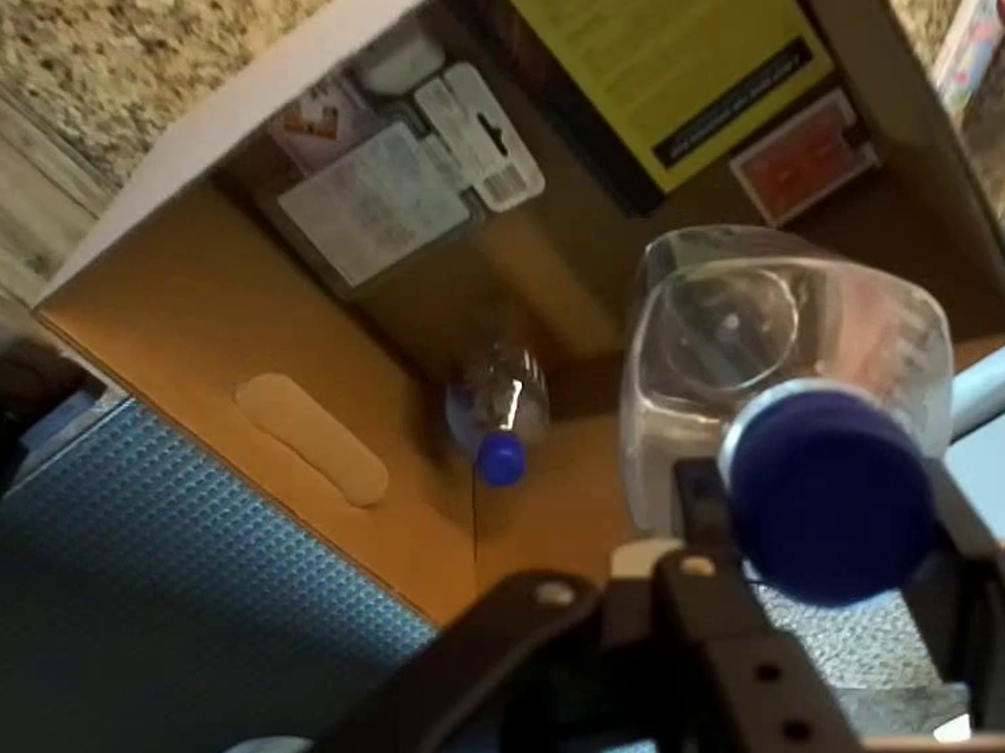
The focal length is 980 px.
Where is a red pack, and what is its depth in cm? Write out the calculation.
Position in the image: (800, 154)
Opposite edges: (782, 123), (830, 195)
Span in pixels = √((830 − 782)² + (195 − 123)²) = 87 px
Real span ≈ 6.5 cm
Distance from the camera = focal length × real span ÷ span in pixels = 980 × 6.5 ÷ 87 = 73.2 cm
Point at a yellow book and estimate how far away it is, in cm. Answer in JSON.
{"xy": [682, 60], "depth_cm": 62.6}
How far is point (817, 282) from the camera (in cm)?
19.4
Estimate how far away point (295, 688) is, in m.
2.234
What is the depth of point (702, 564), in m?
0.128
